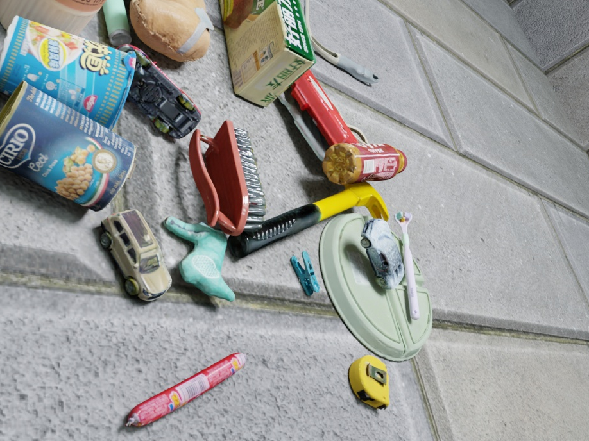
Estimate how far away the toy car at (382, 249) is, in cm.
80.3
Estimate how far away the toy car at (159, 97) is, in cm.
67.4
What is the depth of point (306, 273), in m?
0.733
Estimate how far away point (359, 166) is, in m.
0.844
